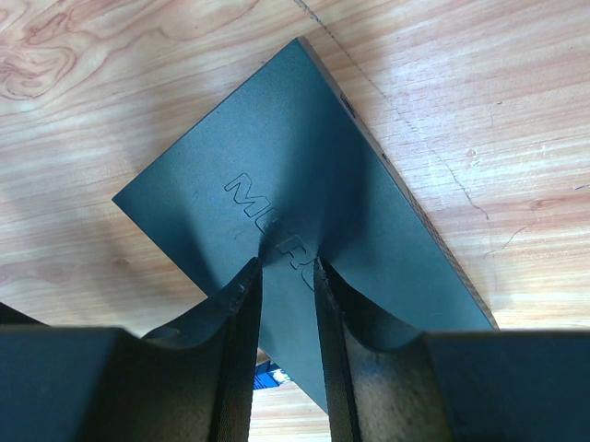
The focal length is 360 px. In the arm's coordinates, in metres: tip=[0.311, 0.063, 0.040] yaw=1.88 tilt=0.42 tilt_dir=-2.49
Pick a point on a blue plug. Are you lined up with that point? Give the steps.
Blue plug: pixel (269, 376)
Where the gripper would land: (289, 264)
Error right in the image ≈ -0.013 m
Error up in the image ≈ -0.083 m
Image right, in the arm's axes = (cos(yaw), sin(yaw)) = (cos(1.88), sin(1.88)) = (-0.304, 0.953)
Image up, in the arm's axes = (-sin(yaw), cos(yaw)) = (-0.953, -0.304)
Move = error right × image right + error up × image up = -0.013 × (-0.304, 0.953) + (-0.083) × (-0.953, -0.304) = (0.083, 0.013) m
New position = tip + move = (0.311, 0.063) + (0.083, 0.013) = (0.394, 0.076) m
Length of the move = √(0.083² + 0.013²) = 0.084 m
Lined up (within 0.02 m)? 0.084 ≥ 0.02, so no
